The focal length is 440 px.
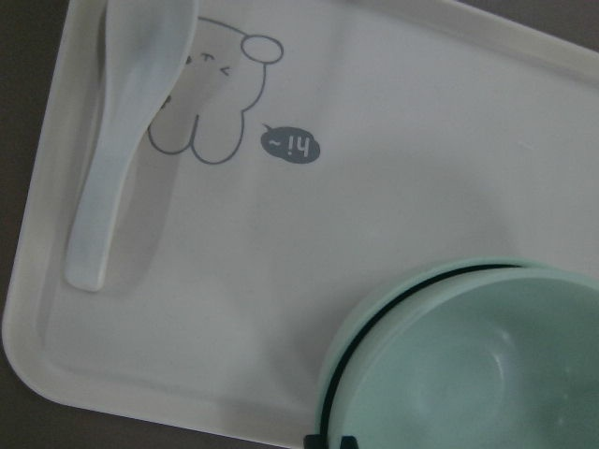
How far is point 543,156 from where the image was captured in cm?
21.9

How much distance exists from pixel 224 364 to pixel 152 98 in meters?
0.13

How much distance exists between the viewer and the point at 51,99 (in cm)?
18.4

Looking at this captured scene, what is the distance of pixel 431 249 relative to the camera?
219 millimetres

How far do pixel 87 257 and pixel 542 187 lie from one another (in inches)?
8.68

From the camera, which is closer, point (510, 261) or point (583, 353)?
point (583, 353)

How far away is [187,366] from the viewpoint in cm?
21.2

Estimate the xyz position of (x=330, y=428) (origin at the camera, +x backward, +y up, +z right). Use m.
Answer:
(-0.170, -0.079, 0.012)

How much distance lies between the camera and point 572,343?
19.0 cm

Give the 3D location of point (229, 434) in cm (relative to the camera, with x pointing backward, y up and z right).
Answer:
(-21.3, -10.1, -3.4)

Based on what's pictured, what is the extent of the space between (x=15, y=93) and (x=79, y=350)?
0.12 meters

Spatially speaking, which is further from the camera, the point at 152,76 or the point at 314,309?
the point at 314,309

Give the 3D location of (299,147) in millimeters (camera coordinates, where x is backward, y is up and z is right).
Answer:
(-206, 38, 0)

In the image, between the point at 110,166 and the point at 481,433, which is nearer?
the point at 110,166

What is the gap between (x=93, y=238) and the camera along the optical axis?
0.19 metres

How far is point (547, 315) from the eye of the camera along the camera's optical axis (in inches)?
7.46

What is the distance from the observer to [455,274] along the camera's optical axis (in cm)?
19.9

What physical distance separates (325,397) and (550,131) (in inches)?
6.71

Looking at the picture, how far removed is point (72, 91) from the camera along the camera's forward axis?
186 millimetres

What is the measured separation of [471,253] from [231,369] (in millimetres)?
134

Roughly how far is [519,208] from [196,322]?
0.17 m
